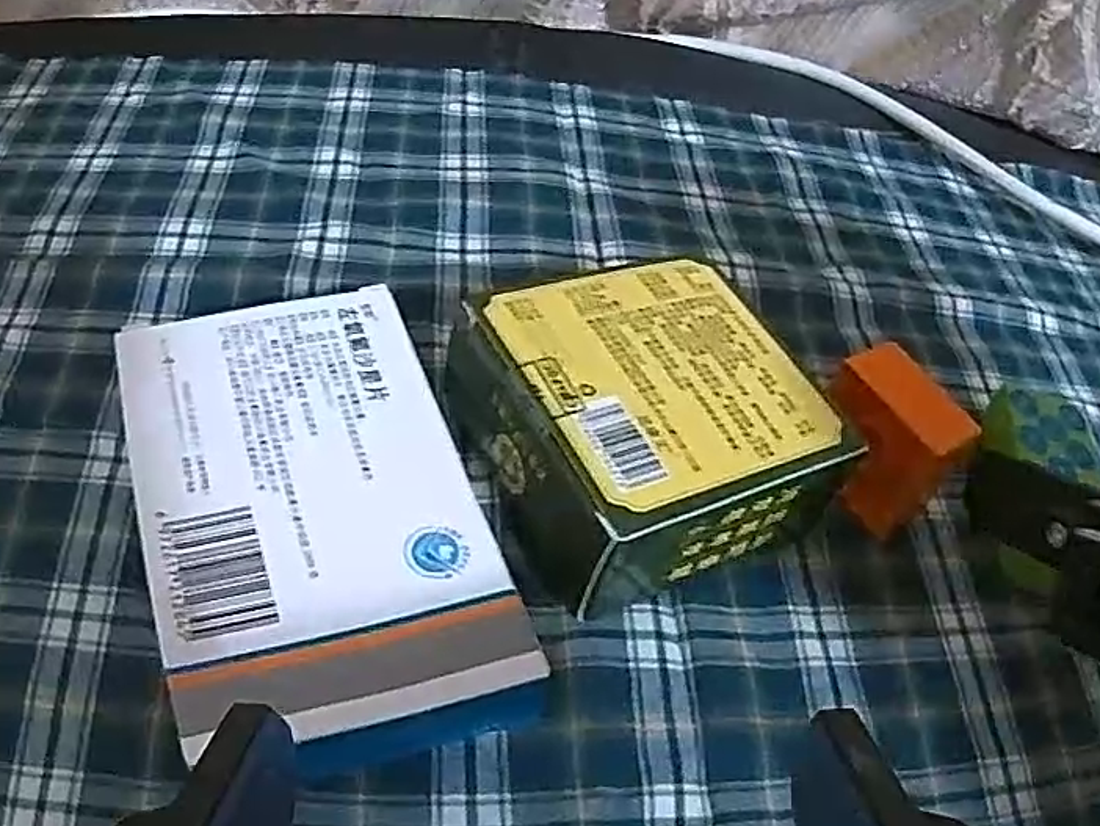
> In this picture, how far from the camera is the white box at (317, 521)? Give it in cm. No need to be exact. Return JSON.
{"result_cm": 17}
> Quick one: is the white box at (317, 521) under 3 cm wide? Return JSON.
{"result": false}
